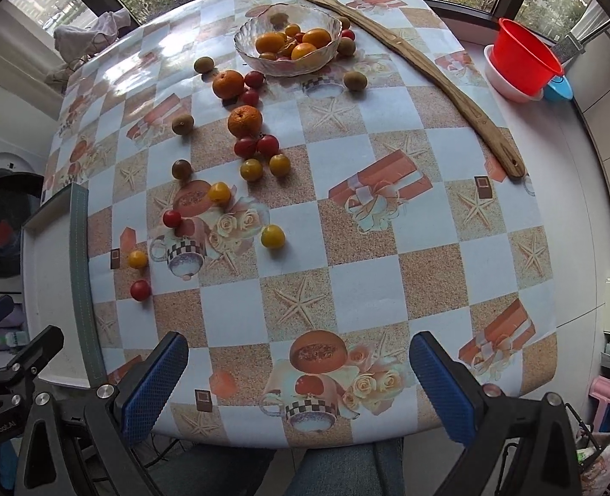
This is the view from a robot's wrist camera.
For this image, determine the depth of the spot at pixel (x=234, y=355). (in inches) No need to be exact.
9 inches.
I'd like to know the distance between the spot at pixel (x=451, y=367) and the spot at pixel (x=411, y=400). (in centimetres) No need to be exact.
17 centimetres.
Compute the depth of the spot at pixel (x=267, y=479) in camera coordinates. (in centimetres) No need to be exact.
69 centimetres.
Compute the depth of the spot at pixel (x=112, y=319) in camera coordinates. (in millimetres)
261 millimetres.
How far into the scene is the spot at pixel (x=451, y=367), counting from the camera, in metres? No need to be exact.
0.08 metres.
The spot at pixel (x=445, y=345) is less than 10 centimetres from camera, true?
Nope.
